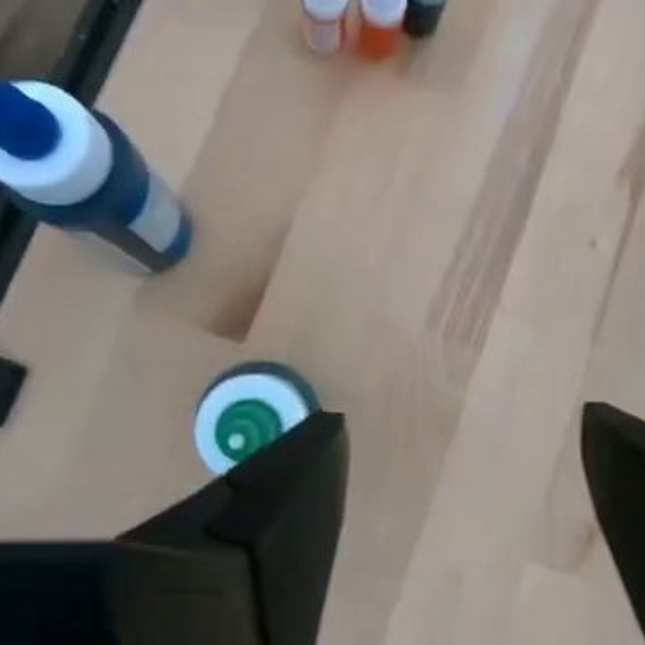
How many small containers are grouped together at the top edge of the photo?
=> Three small containers.
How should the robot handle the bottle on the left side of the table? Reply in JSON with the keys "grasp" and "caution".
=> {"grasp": "Close the jaws around the sides of the body, below the cap", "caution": "Keep it upright and squeeze gently so nothing leaks out"}
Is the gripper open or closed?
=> The gripper is open.
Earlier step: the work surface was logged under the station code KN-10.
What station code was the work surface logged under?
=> The work surface was logged under station code KN-10.
In the approach direction, what's the distance between the fingertips and the green-capped bottle at (x=251, y=416)?
=> 2.6 cm
